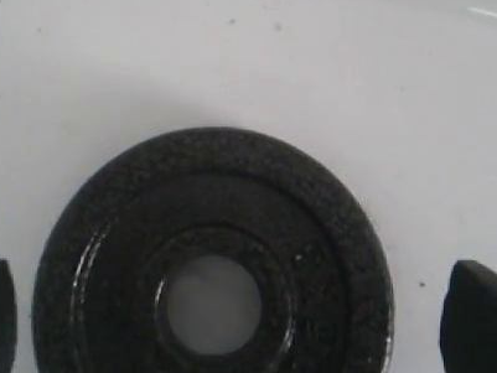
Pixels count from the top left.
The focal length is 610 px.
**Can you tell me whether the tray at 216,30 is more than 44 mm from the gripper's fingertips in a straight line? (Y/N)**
Y

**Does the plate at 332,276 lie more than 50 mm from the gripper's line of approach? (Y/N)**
N

